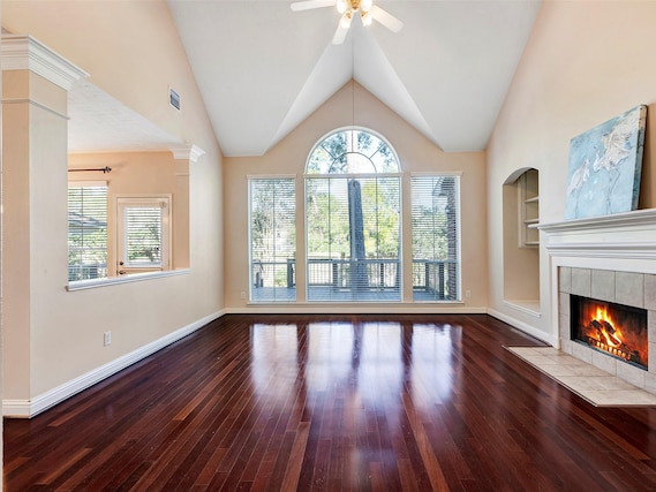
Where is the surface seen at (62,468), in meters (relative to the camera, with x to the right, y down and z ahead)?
(-1.48, 1.24, 1.96)

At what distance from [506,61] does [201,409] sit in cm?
551

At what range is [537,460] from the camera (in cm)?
196

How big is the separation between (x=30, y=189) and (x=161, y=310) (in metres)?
2.14

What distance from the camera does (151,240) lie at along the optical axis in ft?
17.7

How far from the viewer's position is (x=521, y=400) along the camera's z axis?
8.95ft

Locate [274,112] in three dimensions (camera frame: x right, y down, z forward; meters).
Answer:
(-0.85, -2.15, 5.58)

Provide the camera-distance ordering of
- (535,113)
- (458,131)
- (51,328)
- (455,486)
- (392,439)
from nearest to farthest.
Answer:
1. (455,486)
2. (392,439)
3. (51,328)
4. (535,113)
5. (458,131)

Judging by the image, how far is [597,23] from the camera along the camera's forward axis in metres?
3.30

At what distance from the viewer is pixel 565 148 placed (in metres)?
3.87

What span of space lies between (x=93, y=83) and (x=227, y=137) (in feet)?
9.43

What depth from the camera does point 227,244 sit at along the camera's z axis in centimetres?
639

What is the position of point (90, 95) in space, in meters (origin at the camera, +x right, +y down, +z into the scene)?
(-2.29, -1.46, 3.38)

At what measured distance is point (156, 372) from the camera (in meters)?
3.46

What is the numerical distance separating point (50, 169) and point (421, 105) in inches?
188

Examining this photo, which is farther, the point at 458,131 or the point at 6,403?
the point at 458,131

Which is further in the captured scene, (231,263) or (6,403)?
(231,263)

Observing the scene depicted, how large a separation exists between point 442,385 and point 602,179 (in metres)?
2.45

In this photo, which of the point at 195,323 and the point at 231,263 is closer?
the point at 195,323

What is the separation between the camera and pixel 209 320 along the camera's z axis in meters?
5.69

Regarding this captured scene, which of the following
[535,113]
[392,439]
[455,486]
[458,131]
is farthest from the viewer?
[458,131]

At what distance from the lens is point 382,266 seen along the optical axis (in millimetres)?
6267

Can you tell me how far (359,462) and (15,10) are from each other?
149 inches
